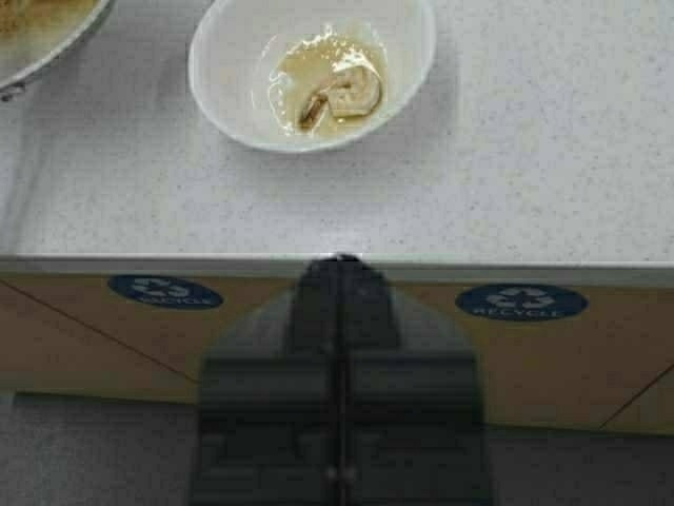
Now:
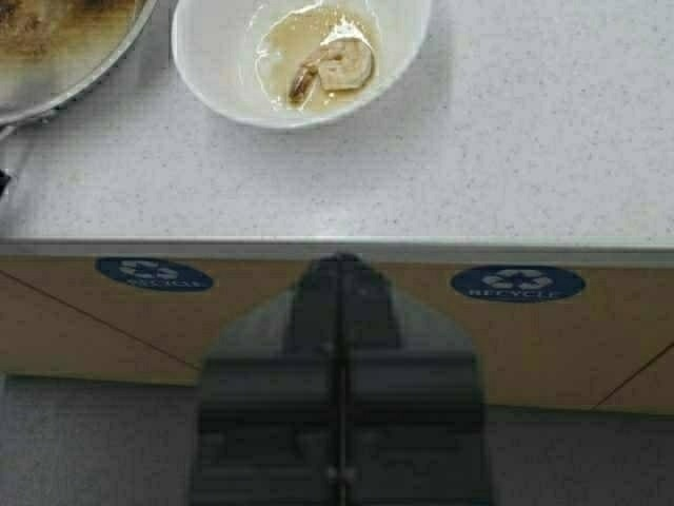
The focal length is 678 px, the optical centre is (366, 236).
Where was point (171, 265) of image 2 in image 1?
[181, 282]
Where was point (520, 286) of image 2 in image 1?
[523, 304]
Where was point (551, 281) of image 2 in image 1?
[553, 300]
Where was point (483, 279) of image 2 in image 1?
[487, 298]
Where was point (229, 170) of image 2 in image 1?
[241, 192]
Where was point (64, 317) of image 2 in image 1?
[75, 334]
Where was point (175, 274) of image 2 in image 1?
[185, 292]
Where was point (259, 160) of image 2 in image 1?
[270, 183]
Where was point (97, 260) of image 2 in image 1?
[110, 278]
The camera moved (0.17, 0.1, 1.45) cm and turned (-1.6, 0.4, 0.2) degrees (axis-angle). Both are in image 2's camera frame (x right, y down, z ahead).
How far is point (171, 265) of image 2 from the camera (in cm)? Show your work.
Same point in image 1: (181, 282)
Lens distortion: small
Without the rotation = (181, 282) rotated by (1.6, -0.4, -0.2) degrees = (176, 264)
Shift in x = 176 - 171 = 5 px, too small to triangulate
Depth: about 50.9 cm
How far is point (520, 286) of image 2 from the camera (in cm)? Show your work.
Same point in image 1: (523, 304)
Lens distortion: small
Without the rotation = (523, 304) rotated by (1.6, -0.4, -0.2) degrees = (518, 284)
Shift in x = 518 - 520 = -2 px, too small to triangulate
Depth: about 49.2 cm
